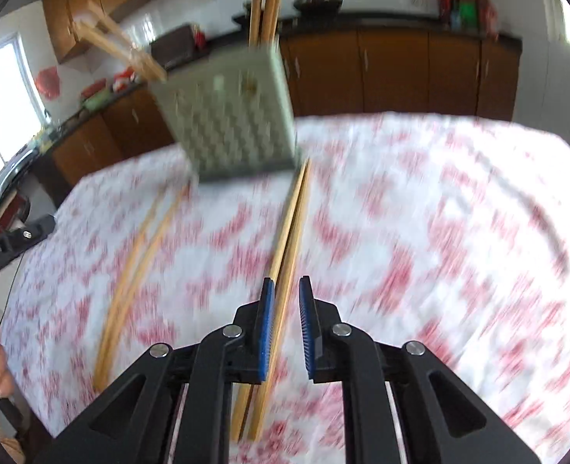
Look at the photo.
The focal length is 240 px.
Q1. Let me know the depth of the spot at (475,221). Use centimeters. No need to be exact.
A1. roughly 17 cm

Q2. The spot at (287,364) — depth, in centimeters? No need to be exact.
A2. roughly 14 cm

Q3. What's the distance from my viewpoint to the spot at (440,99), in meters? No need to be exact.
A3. roughly 1.05 m

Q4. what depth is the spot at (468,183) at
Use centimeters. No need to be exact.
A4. roughly 20 cm

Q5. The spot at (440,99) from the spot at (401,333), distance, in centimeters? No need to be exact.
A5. roughly 152 cm

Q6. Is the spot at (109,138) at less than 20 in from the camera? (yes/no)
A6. no

